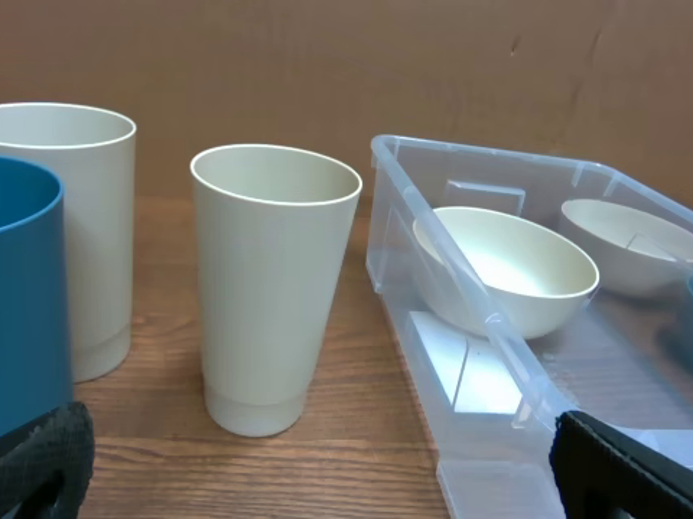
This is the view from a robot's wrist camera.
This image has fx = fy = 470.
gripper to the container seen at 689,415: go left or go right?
Right
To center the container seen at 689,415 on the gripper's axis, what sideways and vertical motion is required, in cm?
Right: 29.3 cm and down: 20.5 cm
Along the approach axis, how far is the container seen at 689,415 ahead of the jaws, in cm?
Approx. 21.1 cm
